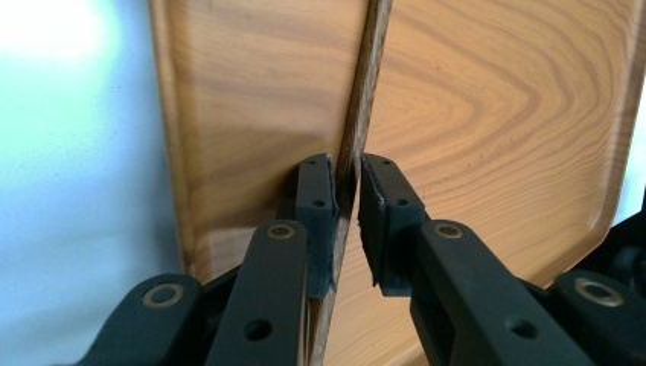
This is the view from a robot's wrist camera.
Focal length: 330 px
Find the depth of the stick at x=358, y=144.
Approx. 10.3 cm
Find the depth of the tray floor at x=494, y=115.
Approx. 16.5 cm
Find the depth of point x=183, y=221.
Approx. 8.1 cm
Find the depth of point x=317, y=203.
Approx. 7.5 cm
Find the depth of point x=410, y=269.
Approx. 7.4 cm
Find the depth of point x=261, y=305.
Approx. 5.0 cm
